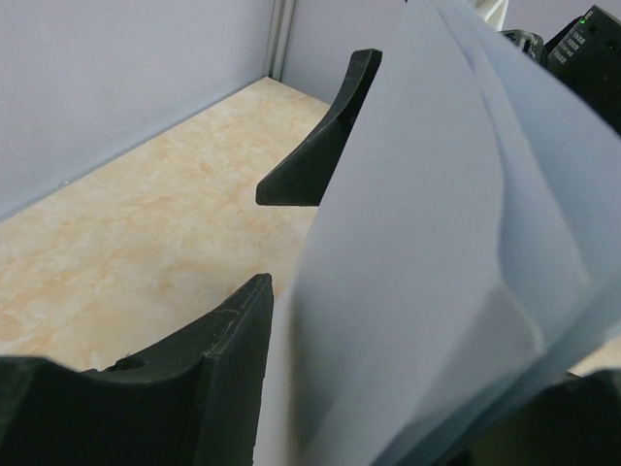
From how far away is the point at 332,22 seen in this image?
0.680 metres

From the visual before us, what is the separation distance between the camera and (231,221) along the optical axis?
449mm

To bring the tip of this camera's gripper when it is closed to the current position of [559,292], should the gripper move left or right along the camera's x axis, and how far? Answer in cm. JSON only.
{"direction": "right", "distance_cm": 2.6}

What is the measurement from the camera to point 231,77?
0.659 meters

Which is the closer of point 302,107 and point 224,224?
point 224,224

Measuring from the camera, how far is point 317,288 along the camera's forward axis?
0.119 meters

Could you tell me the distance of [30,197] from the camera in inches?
16.41

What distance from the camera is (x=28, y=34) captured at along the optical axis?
1.138ft

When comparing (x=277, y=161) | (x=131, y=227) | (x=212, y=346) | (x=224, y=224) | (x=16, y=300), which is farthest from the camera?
(x=277, y=161)

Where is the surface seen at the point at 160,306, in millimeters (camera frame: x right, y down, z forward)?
(-127, 62, 357)

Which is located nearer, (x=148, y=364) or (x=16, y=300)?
(x=148, y=364)

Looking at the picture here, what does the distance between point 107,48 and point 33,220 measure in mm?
185

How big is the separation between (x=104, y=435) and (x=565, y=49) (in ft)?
0.930

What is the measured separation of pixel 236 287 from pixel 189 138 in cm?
24.3

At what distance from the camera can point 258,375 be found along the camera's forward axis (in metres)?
0.119

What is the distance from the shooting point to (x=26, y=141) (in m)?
0.391

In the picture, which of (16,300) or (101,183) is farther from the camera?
(101,183)

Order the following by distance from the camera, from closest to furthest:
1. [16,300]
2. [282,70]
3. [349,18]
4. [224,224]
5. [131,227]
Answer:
[16,300], [131,227], [224,224], [349,18], [282,70]

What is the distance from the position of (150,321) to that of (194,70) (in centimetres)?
36.8

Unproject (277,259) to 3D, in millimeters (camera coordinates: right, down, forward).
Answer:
(-33, 27, 425)

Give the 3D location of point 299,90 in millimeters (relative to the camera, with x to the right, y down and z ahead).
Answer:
(-20, -262, 772)

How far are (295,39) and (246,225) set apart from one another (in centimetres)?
42.8

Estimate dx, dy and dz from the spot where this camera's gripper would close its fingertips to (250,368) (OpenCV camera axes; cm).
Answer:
(-1.9, 1.5, -4.1)

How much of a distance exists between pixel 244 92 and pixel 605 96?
52.8 centimetres

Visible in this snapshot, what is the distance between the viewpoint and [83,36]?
1.289ft

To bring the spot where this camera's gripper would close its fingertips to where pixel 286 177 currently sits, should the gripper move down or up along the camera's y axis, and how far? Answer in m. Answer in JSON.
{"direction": "up", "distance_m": 0.052}

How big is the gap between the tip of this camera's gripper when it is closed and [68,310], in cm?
27.4
